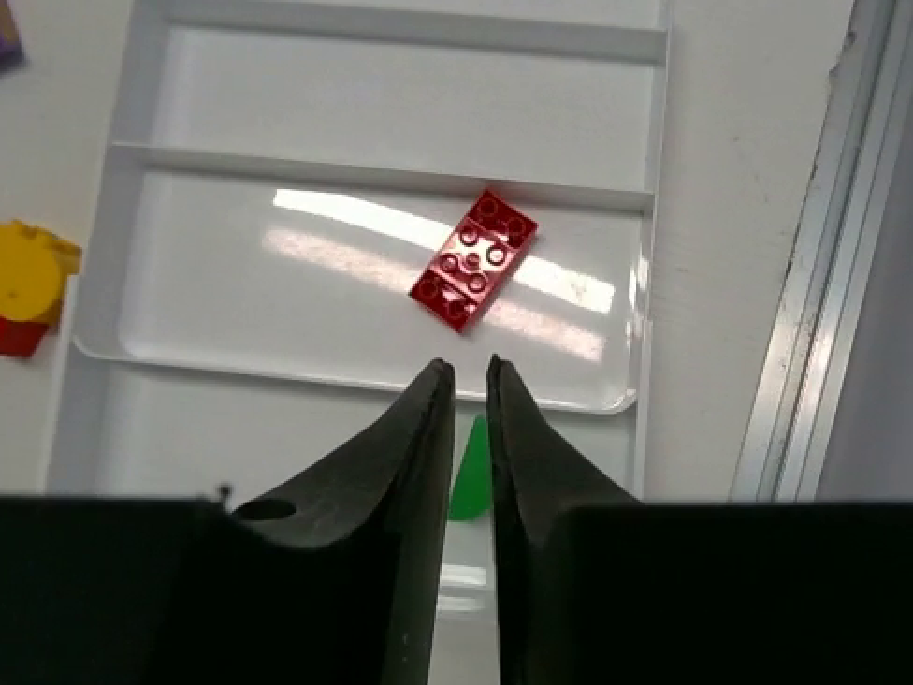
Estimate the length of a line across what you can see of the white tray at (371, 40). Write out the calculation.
Real size ~ 26.7 cm
Edge pixels: (105, 166), (656, 198)
Size in pixels = sqrt((656 - 105)**2 + (198 - 166)**2) = 552 px
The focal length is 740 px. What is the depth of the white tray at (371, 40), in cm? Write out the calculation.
Distance = focal length * real size / size in pixels = 740 * 26.7 / 552 = 35.8 cm
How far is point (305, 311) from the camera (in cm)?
36.9
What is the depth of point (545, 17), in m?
0.382
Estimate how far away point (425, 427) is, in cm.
10.6
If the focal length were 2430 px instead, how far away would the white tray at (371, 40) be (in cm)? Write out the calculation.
Distance = focal length * real size / size in pixels = 2430 * 26.7 / 552 = 117.5 cm
